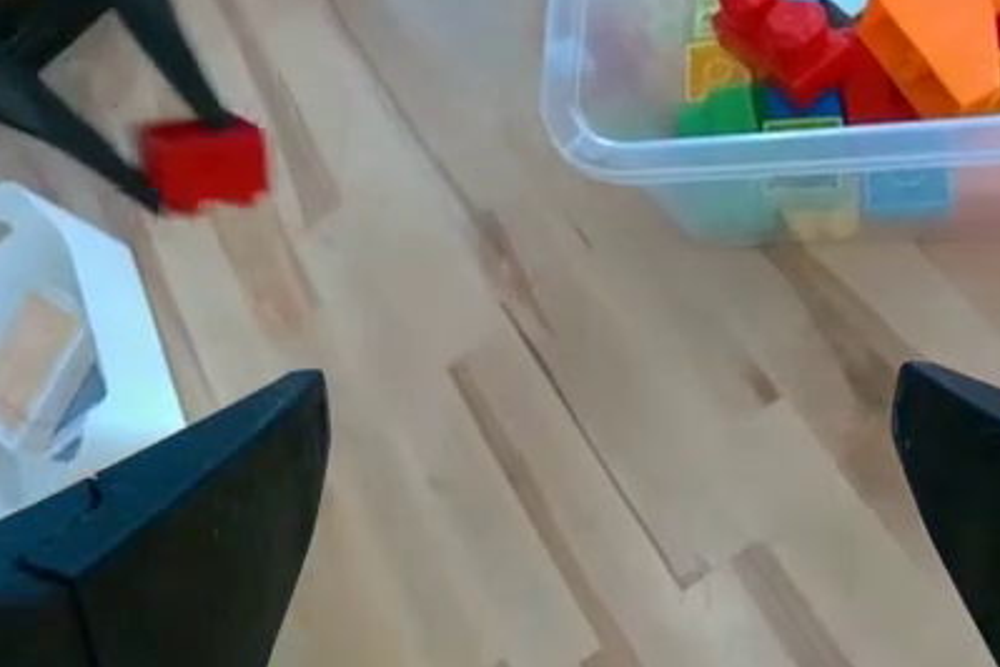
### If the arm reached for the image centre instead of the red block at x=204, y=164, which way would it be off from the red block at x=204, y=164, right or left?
right

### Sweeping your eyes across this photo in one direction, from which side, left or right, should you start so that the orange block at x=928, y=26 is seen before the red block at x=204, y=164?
right

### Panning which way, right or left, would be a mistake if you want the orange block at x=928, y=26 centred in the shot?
left

